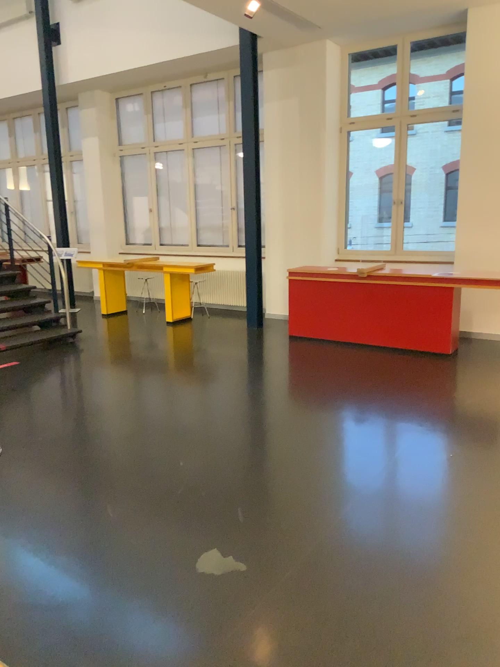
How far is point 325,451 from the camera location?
3.69 m

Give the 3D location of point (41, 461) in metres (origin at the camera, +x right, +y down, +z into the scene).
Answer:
(-1.36, 0.88, 3.62)

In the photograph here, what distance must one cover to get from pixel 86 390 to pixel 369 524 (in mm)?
3046

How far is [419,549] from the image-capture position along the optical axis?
102 inches

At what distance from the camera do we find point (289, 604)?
2.25 m

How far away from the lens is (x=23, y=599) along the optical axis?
231 centimetres

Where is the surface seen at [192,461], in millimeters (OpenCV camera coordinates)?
(-365, 875, 3586)

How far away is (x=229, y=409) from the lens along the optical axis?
450 cm

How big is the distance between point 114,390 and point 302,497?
246 cm

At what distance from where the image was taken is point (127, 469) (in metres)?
3.49

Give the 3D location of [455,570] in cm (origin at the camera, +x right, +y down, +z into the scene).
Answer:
(91, 108, 244)

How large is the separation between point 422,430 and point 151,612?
2439mm

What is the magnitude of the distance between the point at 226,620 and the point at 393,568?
79 cm

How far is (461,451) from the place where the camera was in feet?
11.9

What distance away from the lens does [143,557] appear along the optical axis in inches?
102

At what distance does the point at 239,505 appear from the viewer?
9.94ft

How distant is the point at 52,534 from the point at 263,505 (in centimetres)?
110
